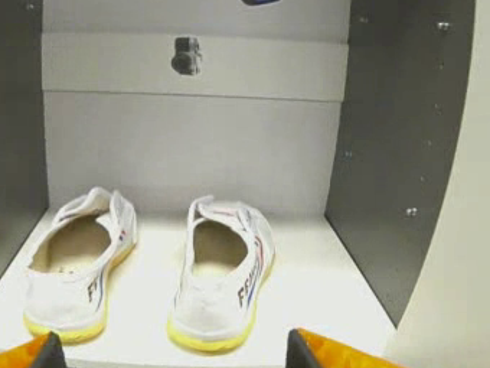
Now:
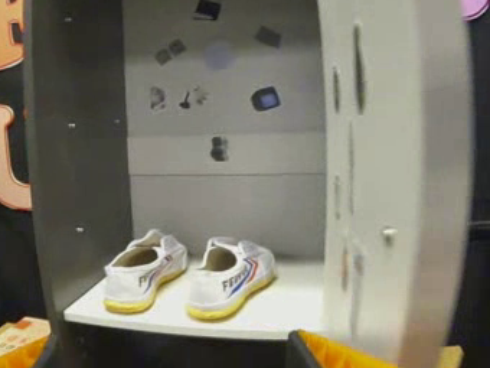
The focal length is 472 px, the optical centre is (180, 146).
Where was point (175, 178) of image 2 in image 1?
[113, 96]
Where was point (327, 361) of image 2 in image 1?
on the gripper
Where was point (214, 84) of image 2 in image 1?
out of view
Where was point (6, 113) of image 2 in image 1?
out of view
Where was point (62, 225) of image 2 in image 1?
out of view
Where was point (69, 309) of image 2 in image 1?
out of view
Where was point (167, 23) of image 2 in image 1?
out of view
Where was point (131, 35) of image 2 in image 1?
out of view
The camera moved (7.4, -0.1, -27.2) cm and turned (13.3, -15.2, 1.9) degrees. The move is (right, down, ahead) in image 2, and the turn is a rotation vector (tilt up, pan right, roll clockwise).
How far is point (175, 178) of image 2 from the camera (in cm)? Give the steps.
Match in image 1: (113, 96)
Lens distortion: too large to triangulate
Depth: about 79.0 cm
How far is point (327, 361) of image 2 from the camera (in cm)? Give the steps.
Match in image 1: it moves with the camera, so can't triangulate
Depth: about 12.9 cm
